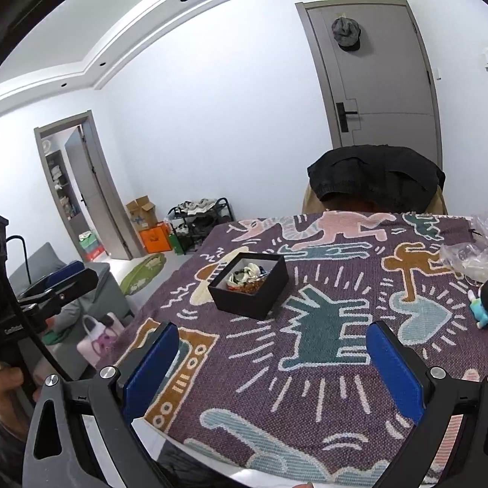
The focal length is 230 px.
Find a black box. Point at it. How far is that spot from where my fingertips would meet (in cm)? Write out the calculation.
Where the fingertips would meet: at (273, 322), depth ≈ 12.9 cm
Black box: at (256, 305), depth ≈ 37.1 cm
Ahead = object depth − fingertip depth = 37.1 − 12.9 = 24.2 cm
Right of the fingertips ≈ -2.6 cm
Down from the fingertips ≈ 4.0 cm
Straight-line distance = √(ahead² + right² + down²) = √(24.2² + (-2.6)² + 4.0²) = 24.7 cm
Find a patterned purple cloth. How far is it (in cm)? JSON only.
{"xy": [285, 395], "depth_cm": 26.2}
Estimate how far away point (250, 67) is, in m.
1.361
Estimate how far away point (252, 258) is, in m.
0.479
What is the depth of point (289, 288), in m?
0.446
